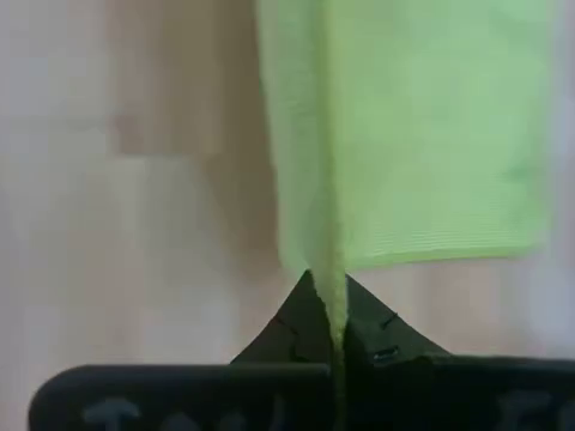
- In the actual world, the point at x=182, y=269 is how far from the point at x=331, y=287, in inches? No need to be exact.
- 4 in
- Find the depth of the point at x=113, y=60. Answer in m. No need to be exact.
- 0.16 m
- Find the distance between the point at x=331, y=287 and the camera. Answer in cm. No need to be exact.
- 9 cm
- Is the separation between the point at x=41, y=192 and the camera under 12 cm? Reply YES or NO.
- NO
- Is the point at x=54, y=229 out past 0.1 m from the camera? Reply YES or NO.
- YES
